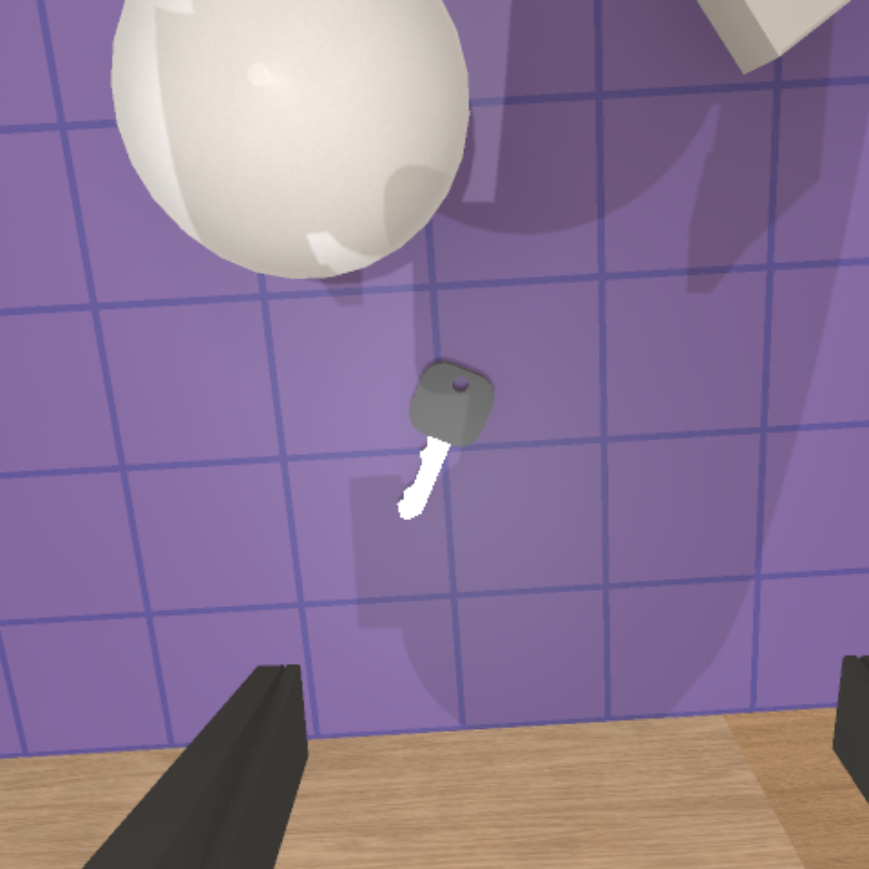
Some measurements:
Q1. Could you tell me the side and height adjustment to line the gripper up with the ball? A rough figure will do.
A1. Shift it 4 centimeters to the left and 7 centimeters up.

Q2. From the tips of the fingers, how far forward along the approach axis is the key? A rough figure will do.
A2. The key: 11 centimeters.

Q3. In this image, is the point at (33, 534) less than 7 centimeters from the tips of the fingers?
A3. No

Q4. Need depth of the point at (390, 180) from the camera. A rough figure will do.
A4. 14 centimeters or so.

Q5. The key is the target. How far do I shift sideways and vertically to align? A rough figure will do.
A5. About 2 centimeters to the left and 1 centimeter up.

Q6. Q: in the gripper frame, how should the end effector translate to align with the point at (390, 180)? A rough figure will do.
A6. 3 centimeters to the left and 6 centimeters up to line up with the point at (390, 180).

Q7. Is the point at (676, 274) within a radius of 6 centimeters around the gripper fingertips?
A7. No

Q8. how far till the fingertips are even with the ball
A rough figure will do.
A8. It's 5 centimeters.

